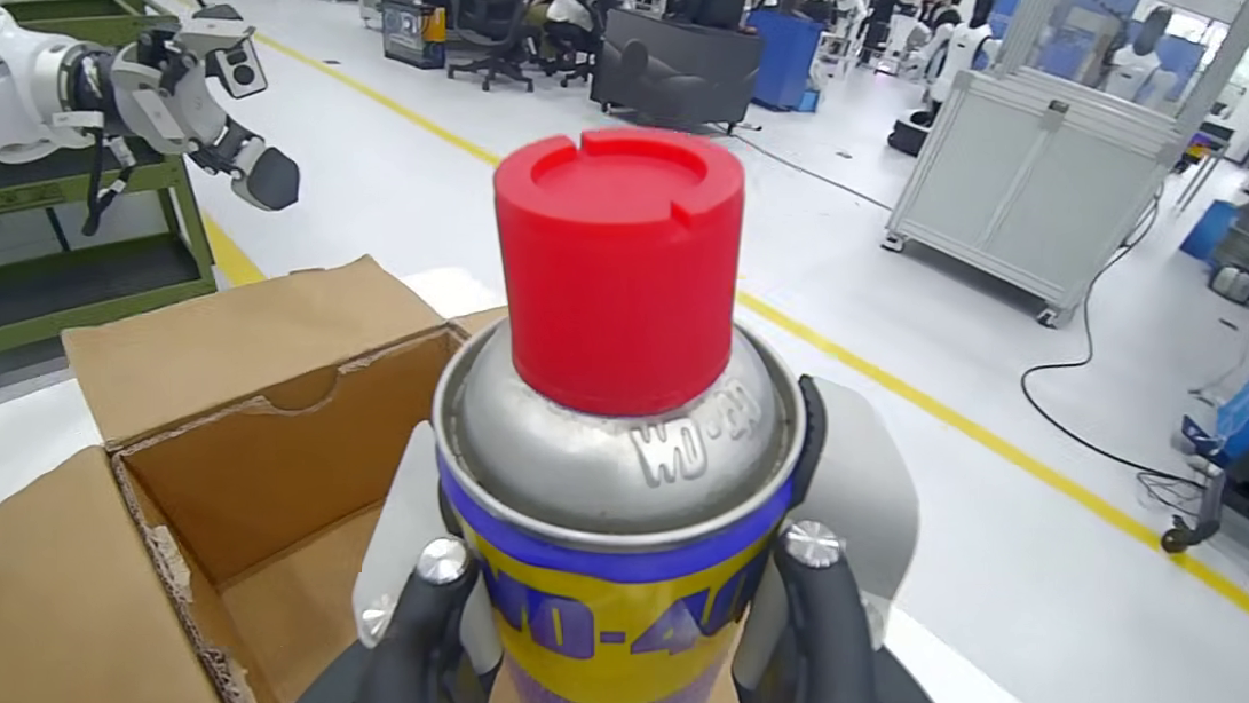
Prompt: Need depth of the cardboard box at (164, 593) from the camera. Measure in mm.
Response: 247 millimetres

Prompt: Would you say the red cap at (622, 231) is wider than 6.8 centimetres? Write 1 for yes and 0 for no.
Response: 0

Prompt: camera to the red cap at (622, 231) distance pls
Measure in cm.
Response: 6.2 centimetres

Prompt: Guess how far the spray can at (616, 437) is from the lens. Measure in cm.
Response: 7.6 centimetres

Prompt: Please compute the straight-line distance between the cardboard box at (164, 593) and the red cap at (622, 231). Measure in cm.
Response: 30.2 centimetres

